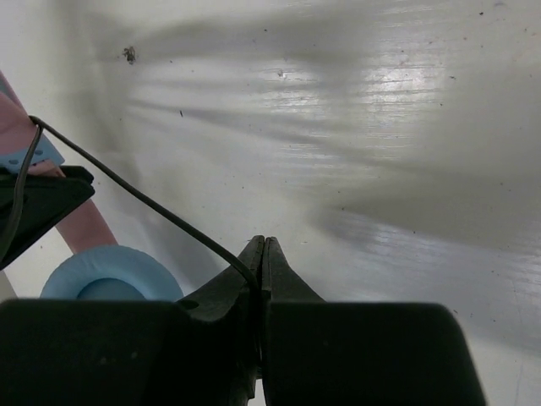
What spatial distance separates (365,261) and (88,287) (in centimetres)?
16.3

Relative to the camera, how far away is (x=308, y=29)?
0.424 ft

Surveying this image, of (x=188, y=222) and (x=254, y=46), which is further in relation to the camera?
(x=188, y=222)

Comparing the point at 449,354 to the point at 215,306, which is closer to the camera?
the point at 449,354

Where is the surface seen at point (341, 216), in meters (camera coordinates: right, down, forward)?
(0.029, 0.007, 0.154)

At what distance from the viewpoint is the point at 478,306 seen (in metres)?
0.134

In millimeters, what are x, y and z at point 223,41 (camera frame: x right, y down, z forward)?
(-25, -74, 153)

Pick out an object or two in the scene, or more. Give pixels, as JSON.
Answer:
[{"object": "cable", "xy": [153, 205]}]

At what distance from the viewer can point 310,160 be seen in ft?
0.498

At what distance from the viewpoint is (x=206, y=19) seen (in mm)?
154

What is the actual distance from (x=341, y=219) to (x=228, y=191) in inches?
2.75

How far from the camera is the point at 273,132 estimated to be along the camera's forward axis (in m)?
0.157

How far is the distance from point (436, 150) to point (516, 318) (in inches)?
2.87

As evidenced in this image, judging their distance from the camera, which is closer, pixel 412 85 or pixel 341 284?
pixel 412 85

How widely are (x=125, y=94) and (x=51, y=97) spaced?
0.102m

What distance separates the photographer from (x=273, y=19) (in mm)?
135

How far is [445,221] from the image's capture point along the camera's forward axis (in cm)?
12.8

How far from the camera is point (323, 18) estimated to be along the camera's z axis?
124 mm
